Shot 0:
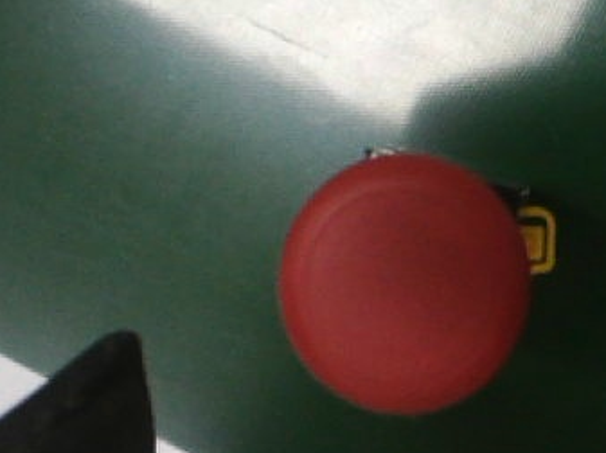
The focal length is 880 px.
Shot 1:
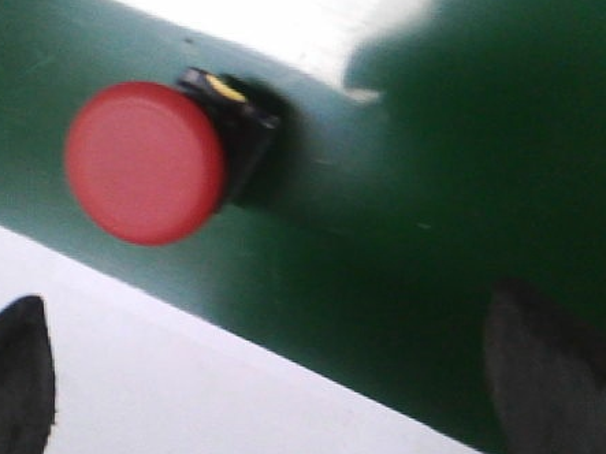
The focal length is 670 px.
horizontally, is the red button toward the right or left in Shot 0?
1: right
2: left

1

